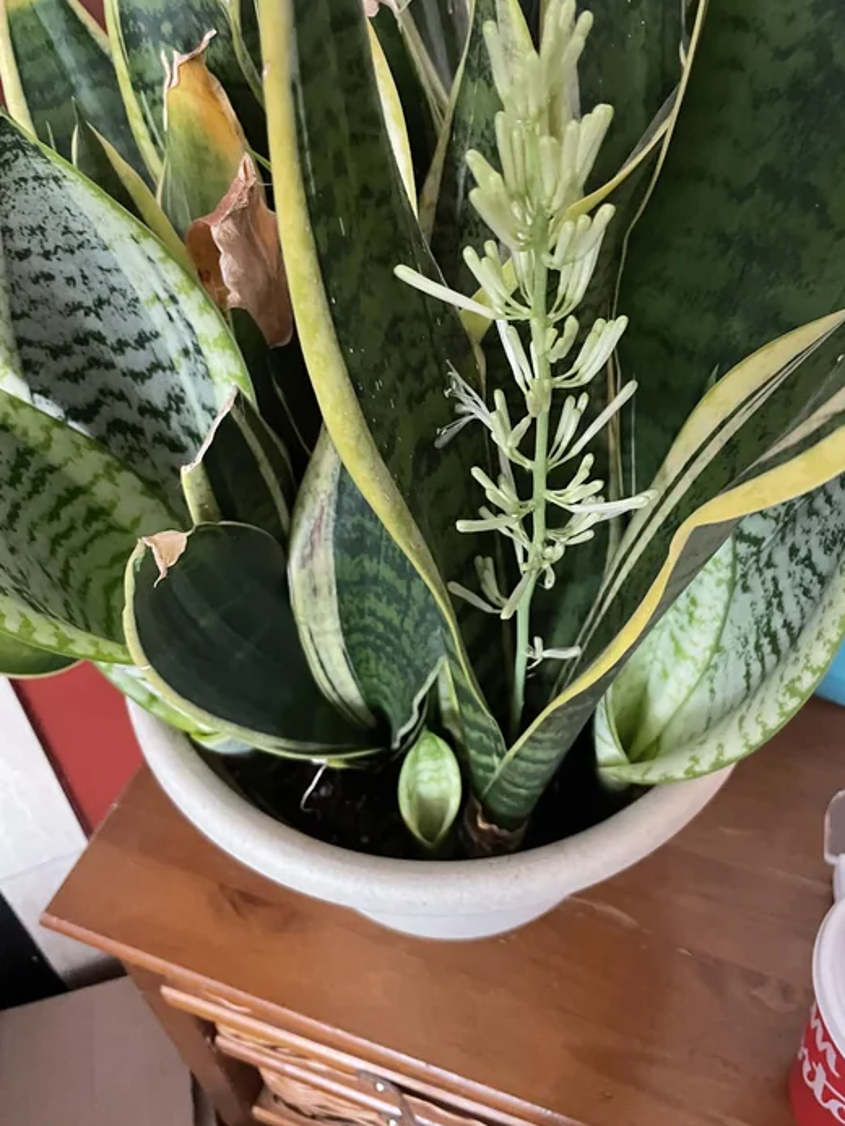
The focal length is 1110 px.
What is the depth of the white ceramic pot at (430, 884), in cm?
31.1
